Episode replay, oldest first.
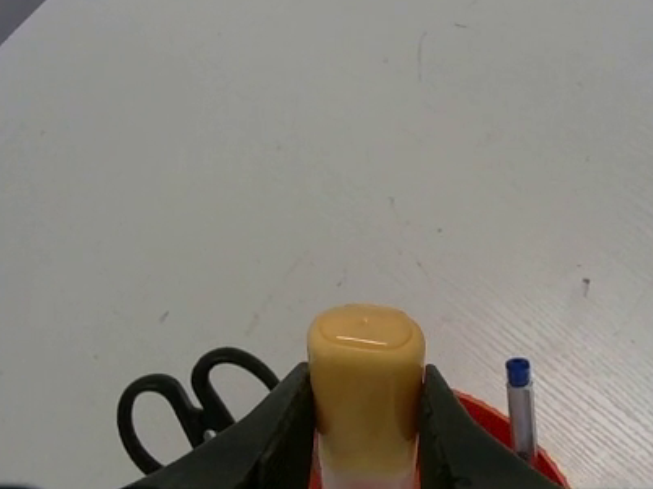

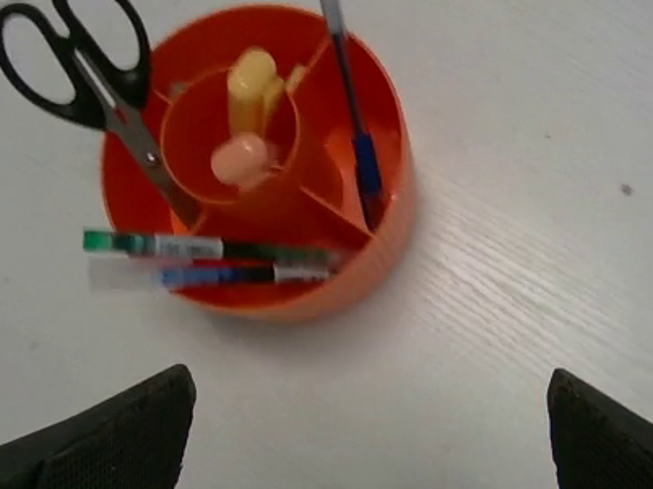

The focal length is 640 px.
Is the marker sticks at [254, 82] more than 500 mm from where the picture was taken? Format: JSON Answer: {"answer": false}
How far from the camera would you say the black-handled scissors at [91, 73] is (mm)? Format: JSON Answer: {"answer_mm": 317}
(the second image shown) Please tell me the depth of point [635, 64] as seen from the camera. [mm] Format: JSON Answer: {"answer_mm": 369}
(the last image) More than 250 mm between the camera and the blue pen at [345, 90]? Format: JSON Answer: {"answer": true}
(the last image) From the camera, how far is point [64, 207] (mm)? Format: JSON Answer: {"answer_mm": 434}
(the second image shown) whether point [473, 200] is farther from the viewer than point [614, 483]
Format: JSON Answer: {"answer": true}
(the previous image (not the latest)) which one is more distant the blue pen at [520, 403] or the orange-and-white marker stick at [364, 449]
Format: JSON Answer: {"answer": "blue pen"}
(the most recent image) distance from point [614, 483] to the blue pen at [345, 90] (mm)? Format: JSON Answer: {"answer_mm": 253}
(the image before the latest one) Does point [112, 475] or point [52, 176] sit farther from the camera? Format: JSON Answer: {"answer": "point [52, 176]"}
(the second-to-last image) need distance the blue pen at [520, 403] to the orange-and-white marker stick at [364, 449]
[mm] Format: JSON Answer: {"answer_mm": 102}
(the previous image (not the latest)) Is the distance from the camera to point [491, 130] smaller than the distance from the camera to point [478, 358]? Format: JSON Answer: {"answer": false}
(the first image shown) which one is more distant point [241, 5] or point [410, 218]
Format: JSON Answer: {"answer": "point [241, 5]"}
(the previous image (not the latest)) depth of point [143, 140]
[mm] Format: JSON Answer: {"answer_mm": 486}
